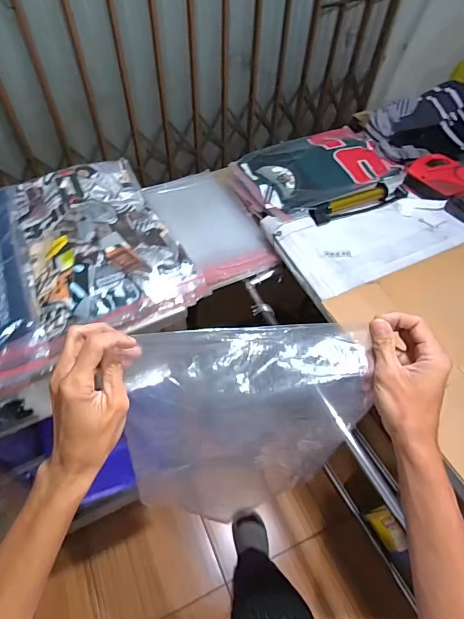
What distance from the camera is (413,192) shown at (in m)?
0.95

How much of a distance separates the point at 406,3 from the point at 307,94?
0.53 meters

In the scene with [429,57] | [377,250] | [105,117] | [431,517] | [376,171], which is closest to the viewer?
[431,517]

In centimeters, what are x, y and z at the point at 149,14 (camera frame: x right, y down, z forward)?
(-31.9, -113.4, 137.9)

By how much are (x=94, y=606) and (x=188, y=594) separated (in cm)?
29.6

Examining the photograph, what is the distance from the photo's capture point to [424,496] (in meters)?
0.42

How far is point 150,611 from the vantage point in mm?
1280

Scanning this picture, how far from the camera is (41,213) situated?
0.71 metres

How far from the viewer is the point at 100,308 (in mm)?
602

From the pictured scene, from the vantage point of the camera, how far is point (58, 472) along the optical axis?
14.17 inches

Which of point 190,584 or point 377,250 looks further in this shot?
point 190,584

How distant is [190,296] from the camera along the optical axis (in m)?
0.66

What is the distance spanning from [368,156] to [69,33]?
3.714 ft

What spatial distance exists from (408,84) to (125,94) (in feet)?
4.30

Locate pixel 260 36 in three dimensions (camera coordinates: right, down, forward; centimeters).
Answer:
(12.0, -118.8, 161.6)

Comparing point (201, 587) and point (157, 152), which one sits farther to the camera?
point (157, 152)

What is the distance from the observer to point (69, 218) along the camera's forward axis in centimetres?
68.5

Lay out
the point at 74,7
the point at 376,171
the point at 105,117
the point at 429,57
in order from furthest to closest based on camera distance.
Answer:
the point at 429,57, the point at 105,117, the point at 74,7, the point at 376,171

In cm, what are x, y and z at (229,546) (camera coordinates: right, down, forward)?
(-1.9, 77.9, 137.2)

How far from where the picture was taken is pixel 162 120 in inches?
66.87

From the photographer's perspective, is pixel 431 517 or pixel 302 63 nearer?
pixel 431 517

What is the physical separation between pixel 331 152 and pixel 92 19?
1.03m

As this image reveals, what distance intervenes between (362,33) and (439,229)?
149.5 cm
